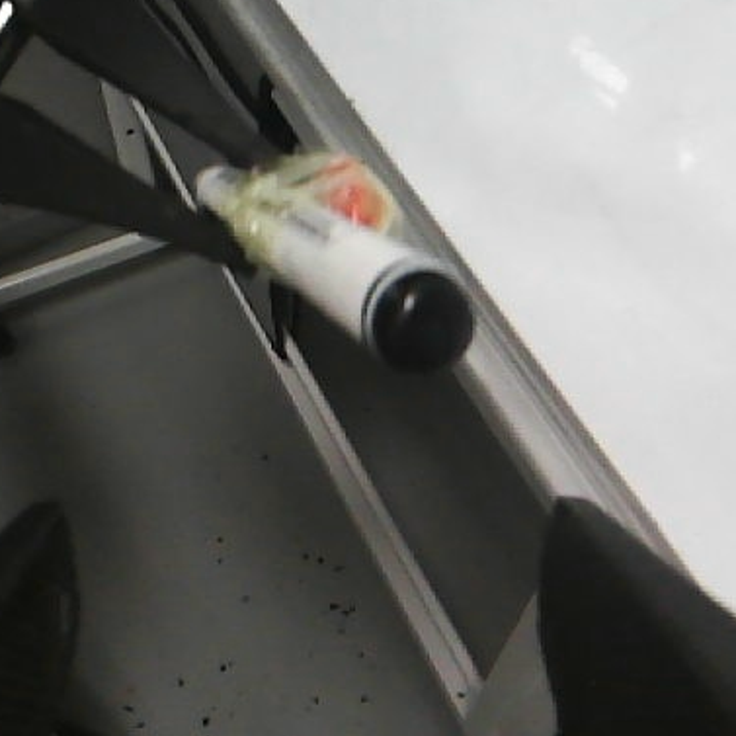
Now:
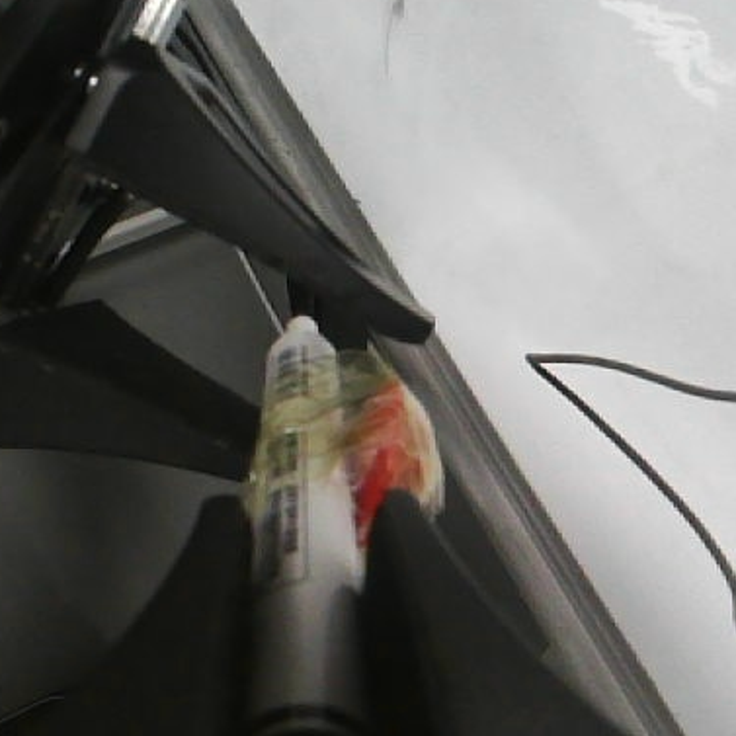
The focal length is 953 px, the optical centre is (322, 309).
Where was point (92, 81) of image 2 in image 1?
moved
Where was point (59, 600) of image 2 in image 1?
hidden
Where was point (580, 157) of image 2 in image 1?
[576, 20]
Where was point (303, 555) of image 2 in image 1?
moved
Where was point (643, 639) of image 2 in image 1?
[651, 478]
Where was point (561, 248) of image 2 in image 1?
[559, 111]
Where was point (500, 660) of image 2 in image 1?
on the gripper
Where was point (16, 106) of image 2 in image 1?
moved
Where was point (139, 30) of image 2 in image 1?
moved
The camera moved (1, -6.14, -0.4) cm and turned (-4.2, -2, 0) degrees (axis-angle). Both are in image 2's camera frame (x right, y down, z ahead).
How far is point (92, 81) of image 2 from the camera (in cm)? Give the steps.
Same point in image 1: it moved, so can't triangulate
Depth by eye ≈ 16.3 cm
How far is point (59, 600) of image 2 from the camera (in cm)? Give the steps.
Same point in image 1: hidden, so can't triangulate
Depth by eye ≈ 119.2 cm
